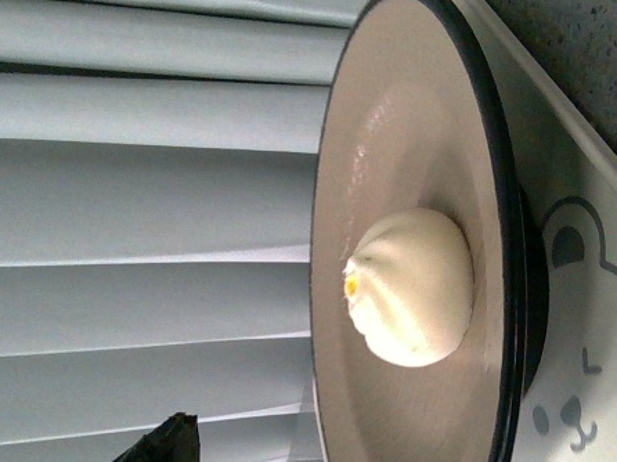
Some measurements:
Quick one: depth of the plate at column 417, row 439? Use cm.
approximately 23.1 cm

Is the tool tip left of the plate at column 417, row 439? (yes/no)
yes

My hand camera: how far up or down to the plate at column 417, row 439 from my aim? Use cm.
9.4 cm down

